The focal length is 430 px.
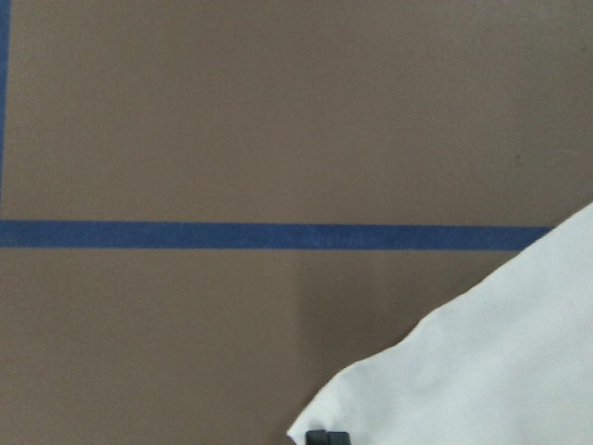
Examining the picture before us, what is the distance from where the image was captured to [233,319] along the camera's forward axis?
0.162 metres

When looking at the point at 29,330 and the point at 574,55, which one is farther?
the point at 574,55

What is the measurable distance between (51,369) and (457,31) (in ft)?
0.673

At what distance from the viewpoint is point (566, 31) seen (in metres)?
0.185

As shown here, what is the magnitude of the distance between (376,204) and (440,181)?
2.8cm

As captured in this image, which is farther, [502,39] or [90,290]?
[502,39]

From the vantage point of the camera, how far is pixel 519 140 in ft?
0.590

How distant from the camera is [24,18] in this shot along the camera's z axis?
160mm

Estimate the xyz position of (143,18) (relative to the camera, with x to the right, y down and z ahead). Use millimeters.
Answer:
(-59, -79, 165)

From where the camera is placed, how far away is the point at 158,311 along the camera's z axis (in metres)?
0.159

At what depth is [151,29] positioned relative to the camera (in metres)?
0.165

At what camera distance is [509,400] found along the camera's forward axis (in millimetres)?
170

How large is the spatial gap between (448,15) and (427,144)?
0.056 meters

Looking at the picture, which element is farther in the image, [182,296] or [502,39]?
[502,39]

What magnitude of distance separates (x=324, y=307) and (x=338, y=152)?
0.061 metres

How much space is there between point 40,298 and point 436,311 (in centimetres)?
14.8

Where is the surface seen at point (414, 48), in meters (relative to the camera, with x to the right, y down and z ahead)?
(0.048, -0.072, 0.177)

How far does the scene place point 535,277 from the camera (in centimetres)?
17.5

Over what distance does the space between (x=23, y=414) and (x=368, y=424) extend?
12.4cm

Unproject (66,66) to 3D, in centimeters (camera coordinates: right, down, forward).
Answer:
(-8.6, -5.9, 16.1)

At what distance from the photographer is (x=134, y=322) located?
0.158 metres
